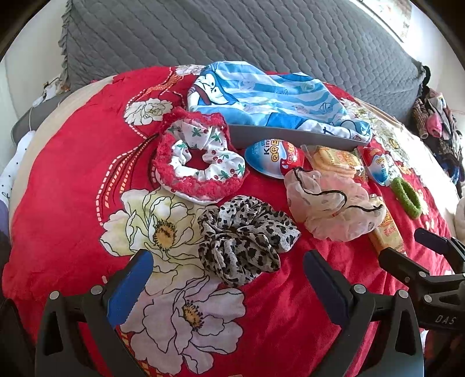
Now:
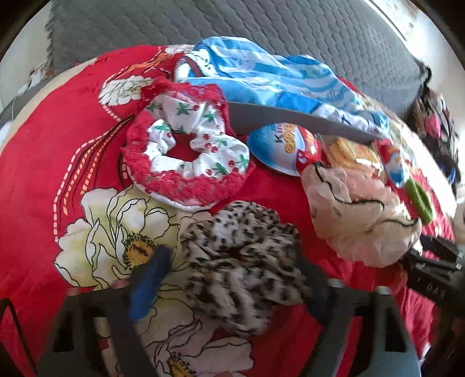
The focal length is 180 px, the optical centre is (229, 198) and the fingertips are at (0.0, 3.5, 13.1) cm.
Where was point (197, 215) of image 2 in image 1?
[208, 207]
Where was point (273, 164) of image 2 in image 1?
[263, 170]
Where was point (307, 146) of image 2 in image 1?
[288, 156]
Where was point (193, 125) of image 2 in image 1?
[204, 144]
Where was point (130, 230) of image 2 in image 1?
[159, 218]
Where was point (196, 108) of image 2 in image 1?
[206, 132]
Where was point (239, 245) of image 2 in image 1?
[236, 225]
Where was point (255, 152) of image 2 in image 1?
[250, 162]
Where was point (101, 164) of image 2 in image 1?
[135, 172]
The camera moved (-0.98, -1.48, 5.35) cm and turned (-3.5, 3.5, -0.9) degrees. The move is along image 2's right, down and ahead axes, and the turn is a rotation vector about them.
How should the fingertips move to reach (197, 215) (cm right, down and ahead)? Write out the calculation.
Match in image 1: (208, 207)
Lens distortion: small
With the camera's turn undone = (208, 207) rotated by (3.5, -3.5, 0.9) degrees = (197, 196)
Shift in y = 196 − 215 = -19 px
Pixels from centre = 196 − 198 = -2 px
Depth = (focal length × move down − pixels from centre × move ahead) / shift = (180 × (-1.48) − (-2) × 5.35) / (-19) = (-266.4 − (-10.7)) / (-19) = -255.7 / (-19) = 13.5 cm
Right of the camera = (x − centre x) × depth / focal length = (197 − 229) × 13.5 / 180 = -2.4 cm
Down from the camera = (y − centre y) × depth / focal length = (215 − 198) × 13.5 / 180 = 1.3 cm
From the fingertips = (right, down, depth) − fingertips = (-2.4, 1.3, 13.5) − (0.0, 3.5, 13.1) = (-2.4, -2.2, 0.4) cm
Between the fingers? no
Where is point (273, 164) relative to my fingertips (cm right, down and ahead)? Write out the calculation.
Match in image 1: (263, 170)
Lens distortion: small
With the camera's turn undone = (263, 170) rotated by (3.5, -3.5, 0.9) degrees = (253, 159)
Shift in x = 253 − 273 = -20 px
Pixels from centre = 253 − 229 = 24 px
Depth = (focal length × move right − pixels from centre × move ahead) / shift = (180 × (-0.98) − 24 × 5.35) / (-20) = (-176.4 − 128.4) / (-20) = -304.8 / (-20) = 15.2 cm
Right of the camera ≈ 3.8 cm
Down from the camera ≈ -3.0 cm
From the fingertips = (right, down, depth) − fingertips = (3.8, -3.0, 15.2) − (0.0, 3.5, 13.1) = (3.8, -6.5, 2.1) cm
Between the fingers? no
